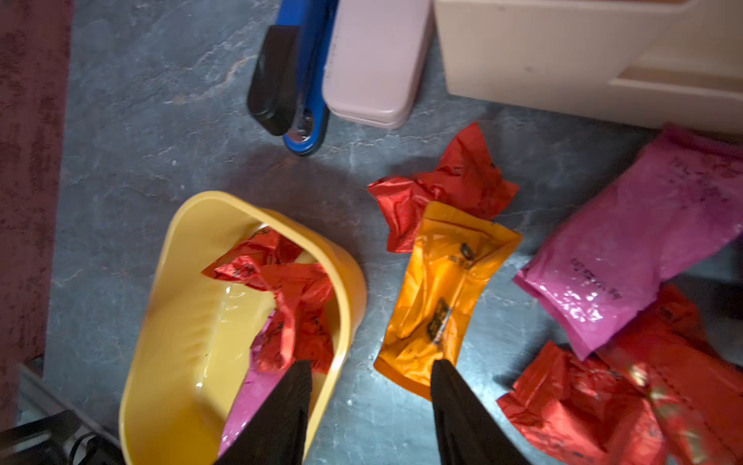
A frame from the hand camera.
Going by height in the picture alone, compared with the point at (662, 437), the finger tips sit higher.
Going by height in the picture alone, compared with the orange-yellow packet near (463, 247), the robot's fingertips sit lower.
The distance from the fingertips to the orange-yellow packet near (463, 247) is 9.2cm.
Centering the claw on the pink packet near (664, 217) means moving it 14.5cm right and 3.6cm up.
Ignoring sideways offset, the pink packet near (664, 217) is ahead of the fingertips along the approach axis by 5.5cm.
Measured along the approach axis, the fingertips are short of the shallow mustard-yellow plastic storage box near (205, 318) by 13.1cm.
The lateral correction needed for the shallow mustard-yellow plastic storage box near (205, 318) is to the left.
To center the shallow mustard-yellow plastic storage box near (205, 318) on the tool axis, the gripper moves 16.2cm left and 10.1cm down.
